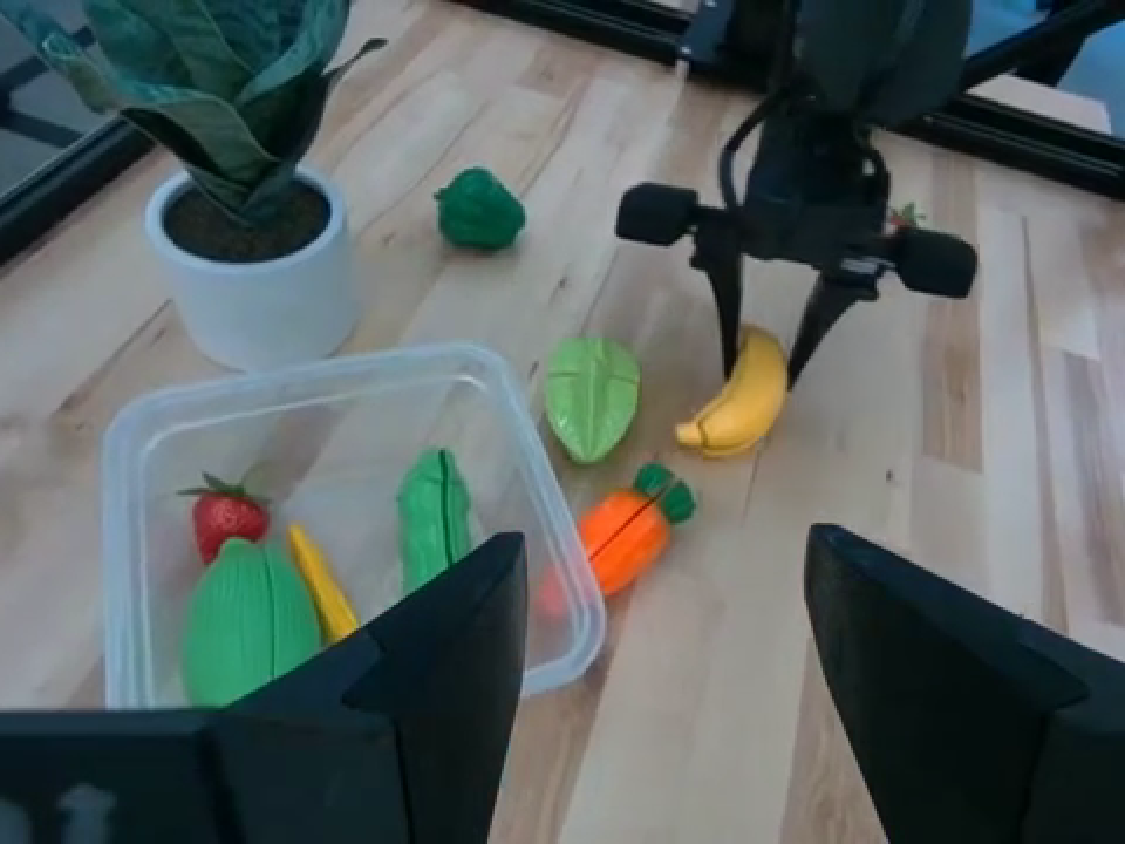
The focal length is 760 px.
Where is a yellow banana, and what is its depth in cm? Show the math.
Position in the image: (734, 420)
Opposite edges: (725, 388), (775, 422)
Span in pixels = √((775 - 725)² + (422 - 388)²) = 60 px
True span ≈ 3.3 cm
Depth = focal length × true span / span in pixels = 760 × 3.3 / 60 = 41.8 cm
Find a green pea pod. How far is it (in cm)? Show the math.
Position in the image: (432, 493)
Opposite edges: (402, 521), (467, 517)
Span in pixels = √((467 - 402)² + (521 - 517)²) = 65 px
True span ≈ 3.0 cm
Depth = focal length × true span / span in pixels = 760 × 3.0 / 65 = 35.1 cm
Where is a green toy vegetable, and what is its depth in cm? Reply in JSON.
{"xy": [249, 622], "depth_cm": 28.9}
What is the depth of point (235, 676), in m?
0.275
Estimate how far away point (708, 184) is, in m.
0.590
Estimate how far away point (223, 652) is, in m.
0.279
